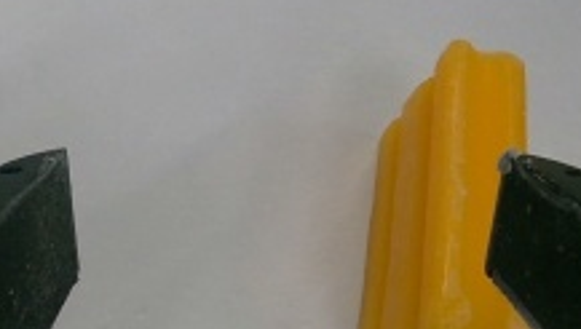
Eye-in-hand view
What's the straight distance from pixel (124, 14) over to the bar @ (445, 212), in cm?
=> 17.7
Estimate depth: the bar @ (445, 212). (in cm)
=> 17.9
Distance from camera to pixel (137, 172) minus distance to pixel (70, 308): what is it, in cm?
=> 3.2
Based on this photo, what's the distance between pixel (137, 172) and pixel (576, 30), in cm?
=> 25.1
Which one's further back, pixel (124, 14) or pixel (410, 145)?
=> pixel (124, 14)
